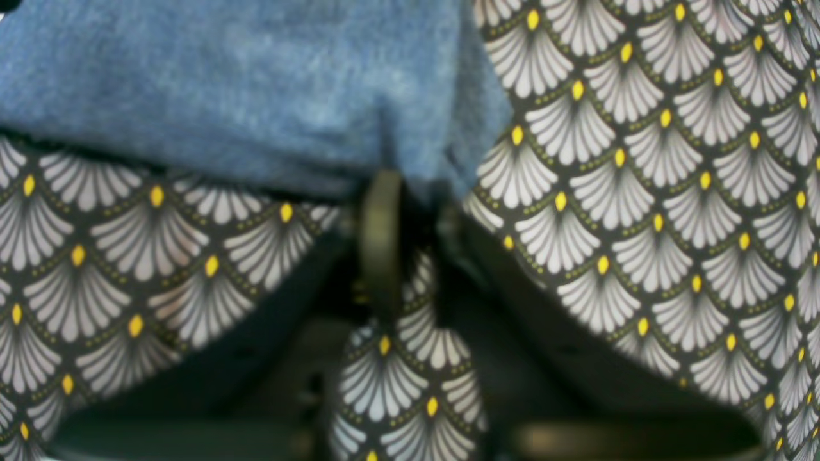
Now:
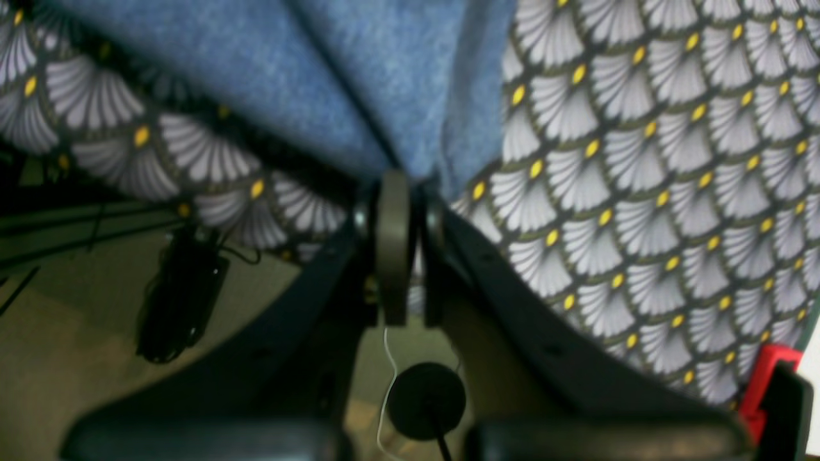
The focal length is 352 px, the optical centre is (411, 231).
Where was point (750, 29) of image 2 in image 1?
[655, 316]
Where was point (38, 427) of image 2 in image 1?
out of view
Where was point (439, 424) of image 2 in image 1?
out of view
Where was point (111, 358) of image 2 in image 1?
out of view
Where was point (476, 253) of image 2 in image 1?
on the gripper
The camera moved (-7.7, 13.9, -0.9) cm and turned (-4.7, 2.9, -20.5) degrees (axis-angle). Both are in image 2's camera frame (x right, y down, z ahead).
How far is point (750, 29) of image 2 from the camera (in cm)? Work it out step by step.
Match in image 1: (655, 316)
Lens distortion: small
Corrected for the turn = (655, 316) rotated by (4.7, -2.9, 20.5) degrees = (587, 357)
Parallax in y = 357 - 29 = 328 px
Pixels from centre = 357 - 231 = 126 px
Depth = (focal length × move down - pixels from centre × move ahead) / parallax = (352 × 13.9 - 126 × (-0.9)) / 328 = (4892.8 - (-113.4)) / 328 = 5006.2 / 328 = 15.3 cm
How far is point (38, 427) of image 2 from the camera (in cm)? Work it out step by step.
Match in image 1: out of view, so can't triangulate
Depth ≈ 80.8 cm
